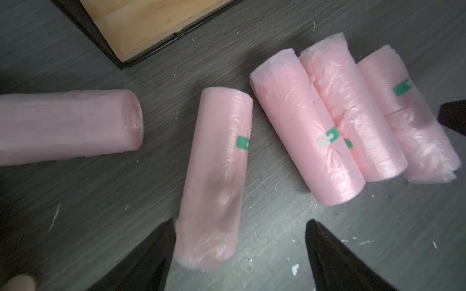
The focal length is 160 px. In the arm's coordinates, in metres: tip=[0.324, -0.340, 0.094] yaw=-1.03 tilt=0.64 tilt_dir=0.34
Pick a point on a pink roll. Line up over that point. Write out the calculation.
Pink roll: pixel (296, 112)
Going straight down, the gripper lands at: (231, 215)
Error right in the image ≈ 0.058 m
Error up in the image ≈ 0.079 m
Image right, in the arm's axes = (cos(yaw), sin(yaw)) = (cos(-1.03), sin(-1.03)) = (0.515, -0.857)
Image up, in the arm's axes = (-sin(yaw), cos(yaw)) = (0.857, 0.515)
Move = error right × image right + error up × image up = 0.058 × (0.515, -0.857) + 0.079 × (0.857, 0.515) = (0.098, -0.009) m
Goal = tip + move = (0.324, -0.340) + (0.098, -0.009) = (0.422, -0.349) m
Length of the move = √(0.098² + (-0.009)²) = 0.098 m
Already lined up (within 0.02 m)? 0.098 ≥ 0.02, so no
